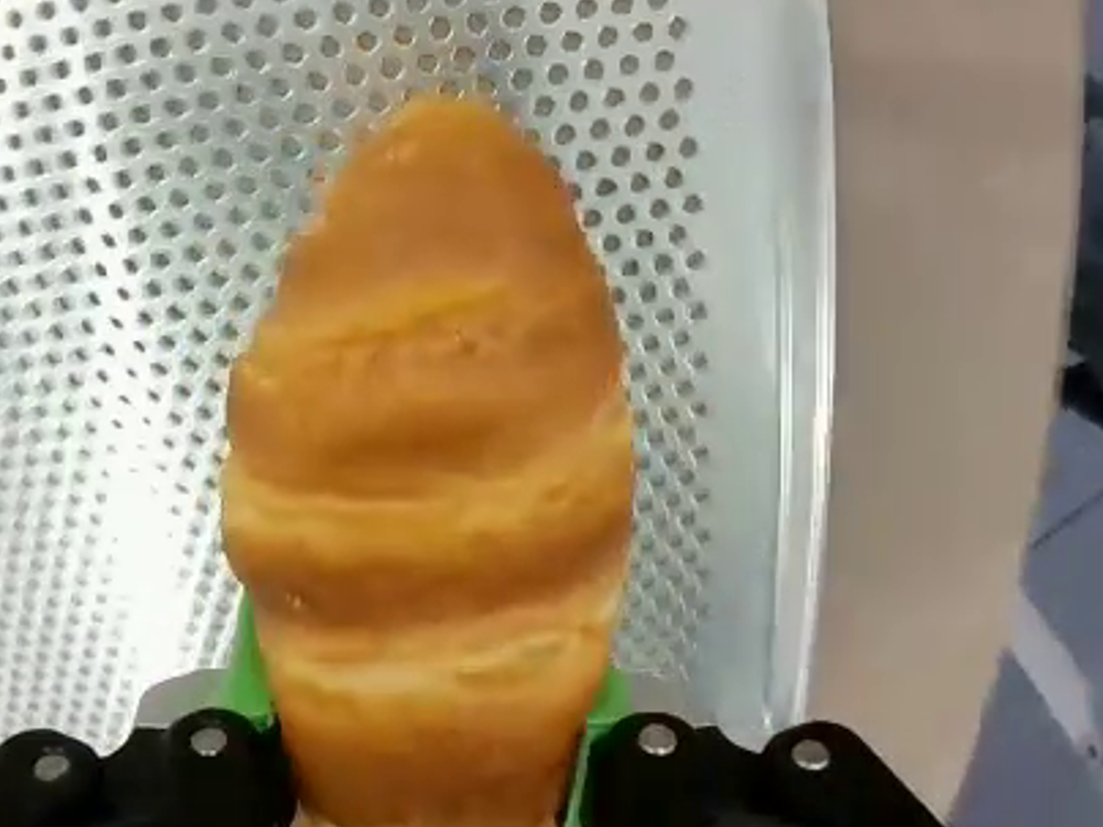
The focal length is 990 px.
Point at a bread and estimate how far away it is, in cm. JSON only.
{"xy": [427, 457], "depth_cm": 9.9}
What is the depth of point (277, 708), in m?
0.108
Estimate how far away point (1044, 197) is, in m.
0.226
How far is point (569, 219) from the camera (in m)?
0.112
